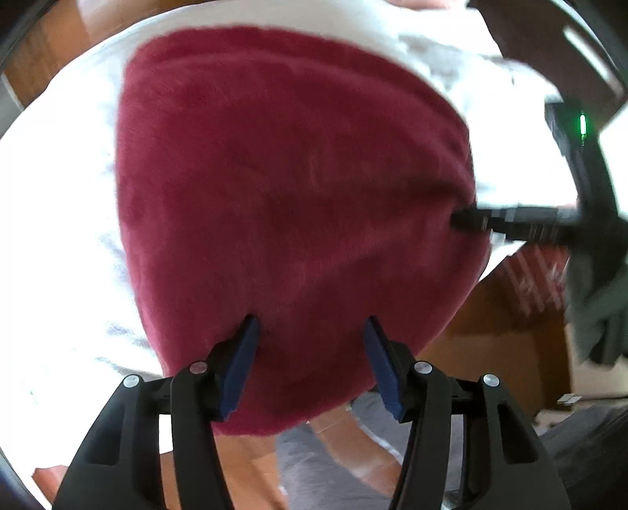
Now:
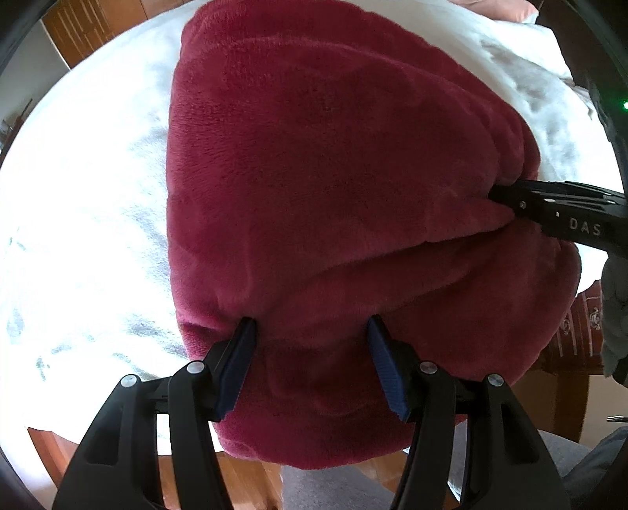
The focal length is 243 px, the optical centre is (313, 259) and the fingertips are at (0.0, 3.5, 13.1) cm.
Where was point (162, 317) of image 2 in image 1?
[128, 318]
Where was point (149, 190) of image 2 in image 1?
[108, 215]
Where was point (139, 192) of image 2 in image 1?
[103, 218]
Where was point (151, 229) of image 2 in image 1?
[112, 246]
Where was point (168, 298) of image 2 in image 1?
[131, 300]
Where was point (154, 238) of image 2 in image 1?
[115, 253]
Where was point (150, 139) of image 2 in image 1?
[105, 173]
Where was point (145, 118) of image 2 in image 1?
[99, 154]
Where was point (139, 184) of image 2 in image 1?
[102, 212]
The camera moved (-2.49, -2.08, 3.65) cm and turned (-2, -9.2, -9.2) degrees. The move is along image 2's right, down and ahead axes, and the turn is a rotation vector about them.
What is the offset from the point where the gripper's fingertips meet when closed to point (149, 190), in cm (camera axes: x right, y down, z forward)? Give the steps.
Match in image 1: (108, 215)
Lens distortion: too large to triangulate
Estimated depth ≈ 15.3 cm
Right of the camera ≈ -12.8 cm
Down from the camera ≈ -5.4 cm
From the fingertips = (right, down, depth) − fingertips = (-12.8, -5.4, 15.3) − (0.0, 3.5, 13.1) = (-12.8, -8.9, 2.2) cm
Would closing now pinch that exact spot? no
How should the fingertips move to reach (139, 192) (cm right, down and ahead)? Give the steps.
Match in image 1: (103, 218)
Lens distortion: too large to triangulate
Estimated depth ≈ 15.3 cm
Right of the camera ≈ -13.9 cm
Down from the camera ≈ -5.4 cm
From the fingertips = (right, down, depth) − fingertips = (-13.9, -5.4, 15.3) − (0.0, 3.5, 13.1) = (-13.9, -8.9, 2.2) cm
Would closing now pinch that exact spot? no
